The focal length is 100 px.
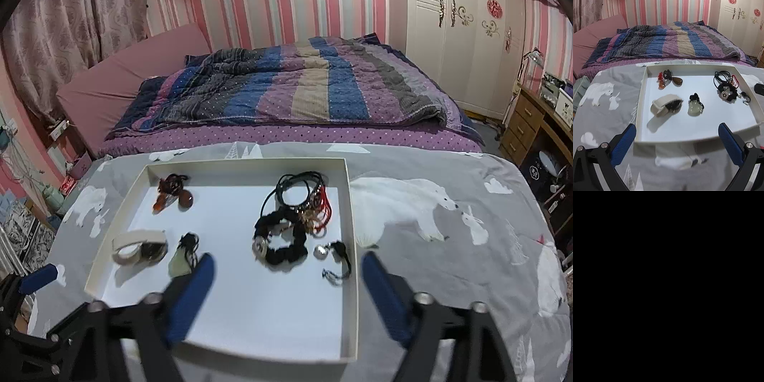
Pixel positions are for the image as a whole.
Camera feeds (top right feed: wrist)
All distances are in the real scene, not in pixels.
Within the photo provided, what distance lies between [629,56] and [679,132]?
3.240ft

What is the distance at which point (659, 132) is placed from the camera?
0.21 m

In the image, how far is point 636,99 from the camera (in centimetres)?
27.3

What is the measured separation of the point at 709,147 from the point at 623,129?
0.653 ft

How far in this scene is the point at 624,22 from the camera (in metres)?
1.93

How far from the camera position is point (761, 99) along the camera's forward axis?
248 mm

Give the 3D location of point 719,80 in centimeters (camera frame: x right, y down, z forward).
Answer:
(16.9, -5.1, 30.2)

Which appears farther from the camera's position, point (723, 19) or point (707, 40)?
point (723, 19)

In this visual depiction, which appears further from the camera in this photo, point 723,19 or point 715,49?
point 723,19

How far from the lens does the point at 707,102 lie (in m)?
0.26

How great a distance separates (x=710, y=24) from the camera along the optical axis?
6.302ft

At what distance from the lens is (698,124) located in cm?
22.0

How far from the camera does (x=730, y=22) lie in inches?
56.57

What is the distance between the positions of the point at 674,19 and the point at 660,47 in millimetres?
1810

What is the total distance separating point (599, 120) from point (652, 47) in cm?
93.7

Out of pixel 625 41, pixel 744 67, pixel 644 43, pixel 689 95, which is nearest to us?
pixel 689 95

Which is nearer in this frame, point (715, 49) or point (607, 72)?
point (607, 72)

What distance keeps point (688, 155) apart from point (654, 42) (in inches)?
47.32

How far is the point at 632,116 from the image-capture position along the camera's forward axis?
0.24 m

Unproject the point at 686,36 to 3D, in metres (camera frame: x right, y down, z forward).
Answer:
(0.232, -0.829, 1.215)

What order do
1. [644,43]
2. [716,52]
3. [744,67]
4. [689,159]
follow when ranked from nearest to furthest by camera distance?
[689,159] < [744,67] < [716,52] < [644,43]

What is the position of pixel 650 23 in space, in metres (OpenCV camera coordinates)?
(-0.494, -1.878, 2.096)

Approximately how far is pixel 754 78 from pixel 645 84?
1.470 ft
